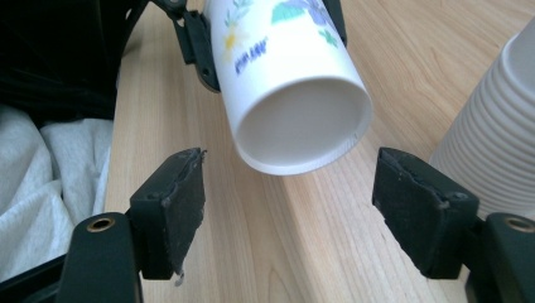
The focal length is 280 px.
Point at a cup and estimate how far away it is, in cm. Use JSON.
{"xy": [295, 97], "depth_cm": 9.9}
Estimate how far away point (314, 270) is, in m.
0.184
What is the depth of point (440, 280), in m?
0.171
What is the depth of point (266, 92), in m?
0.093
